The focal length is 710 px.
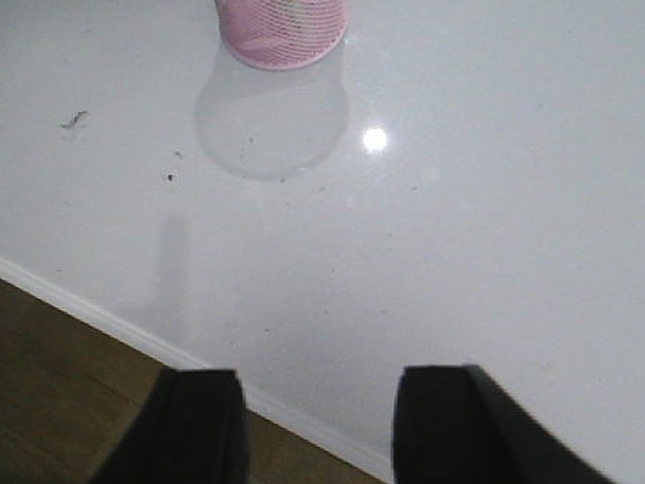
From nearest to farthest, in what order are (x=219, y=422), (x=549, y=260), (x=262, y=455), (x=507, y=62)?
(x=219, y=422) < (x=549, y=260) < (x=507, y=62) < (x=262, y=455)

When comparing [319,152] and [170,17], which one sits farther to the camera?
[170,17]

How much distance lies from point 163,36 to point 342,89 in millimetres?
123

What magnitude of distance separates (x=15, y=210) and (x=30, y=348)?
83.4 cm

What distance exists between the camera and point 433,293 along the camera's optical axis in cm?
36.8

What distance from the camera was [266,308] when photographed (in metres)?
0.368

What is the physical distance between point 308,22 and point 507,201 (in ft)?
0.498

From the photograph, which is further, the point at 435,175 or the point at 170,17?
the point at 170,17

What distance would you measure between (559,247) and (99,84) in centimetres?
28.8

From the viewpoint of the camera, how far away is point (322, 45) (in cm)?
42.8

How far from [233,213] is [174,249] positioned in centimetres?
3.8

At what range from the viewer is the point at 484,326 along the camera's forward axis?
35.9 cm

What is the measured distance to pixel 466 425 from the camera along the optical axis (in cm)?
9.8

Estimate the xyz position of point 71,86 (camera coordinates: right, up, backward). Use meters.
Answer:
(-0.156, 0.096, -0.436)

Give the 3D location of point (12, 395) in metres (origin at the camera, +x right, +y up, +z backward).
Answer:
(-0.493, -0.244, -1.122)

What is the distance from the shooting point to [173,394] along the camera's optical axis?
0.102 meters

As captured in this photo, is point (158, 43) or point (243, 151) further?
point (158, 43)

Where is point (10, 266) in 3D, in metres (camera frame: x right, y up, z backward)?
(-0.170, -0.013, -0.384)

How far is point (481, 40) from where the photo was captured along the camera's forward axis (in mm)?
438

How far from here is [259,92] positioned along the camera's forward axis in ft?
1.405

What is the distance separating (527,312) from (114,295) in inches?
8.46

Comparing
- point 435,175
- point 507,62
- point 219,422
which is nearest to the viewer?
point 219,422

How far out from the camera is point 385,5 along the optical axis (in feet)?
1.486
